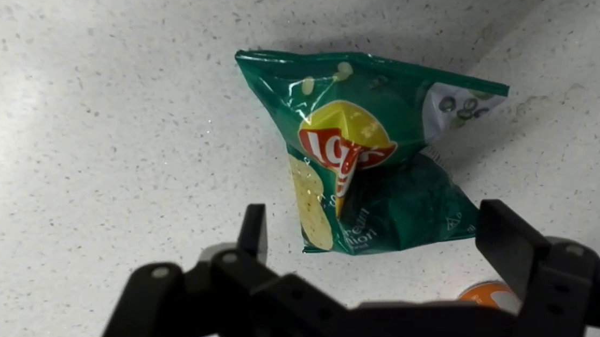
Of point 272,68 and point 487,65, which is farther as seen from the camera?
point 487,65

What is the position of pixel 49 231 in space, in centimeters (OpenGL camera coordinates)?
(-16.8, -4.2, -26.2)

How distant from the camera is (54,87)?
0.721 ft

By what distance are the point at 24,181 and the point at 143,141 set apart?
3.13 inches

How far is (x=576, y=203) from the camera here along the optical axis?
30.5 cm

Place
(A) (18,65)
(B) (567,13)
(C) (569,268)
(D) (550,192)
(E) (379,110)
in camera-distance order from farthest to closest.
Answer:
(D) (550,192) > (B) (567,13) > (A) (18,65) > (E) (379,110) > (C) (569,268)

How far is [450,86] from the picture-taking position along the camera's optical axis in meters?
0.176

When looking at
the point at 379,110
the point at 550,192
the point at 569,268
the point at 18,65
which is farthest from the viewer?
the point at 550,192

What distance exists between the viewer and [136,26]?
0.210 metres

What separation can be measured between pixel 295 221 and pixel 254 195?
37mm

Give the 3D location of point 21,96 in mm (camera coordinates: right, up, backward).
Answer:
(-156, 40, -220)

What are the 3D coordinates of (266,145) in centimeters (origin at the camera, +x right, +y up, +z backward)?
(-2.2, 1.5, -25.2)

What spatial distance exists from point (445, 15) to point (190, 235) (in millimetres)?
217

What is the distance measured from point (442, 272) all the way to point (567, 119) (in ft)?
0.481

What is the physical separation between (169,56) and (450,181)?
174 mm

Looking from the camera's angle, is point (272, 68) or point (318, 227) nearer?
point (272, 68)

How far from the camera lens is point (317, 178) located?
0.726ft

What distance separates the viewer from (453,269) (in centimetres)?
32.3

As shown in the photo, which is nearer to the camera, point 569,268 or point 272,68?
point 569,268

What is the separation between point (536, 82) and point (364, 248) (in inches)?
6.20

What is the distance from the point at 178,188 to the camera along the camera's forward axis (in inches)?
10.19

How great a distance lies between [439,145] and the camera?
0.876ft

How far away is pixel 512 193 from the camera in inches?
11.52
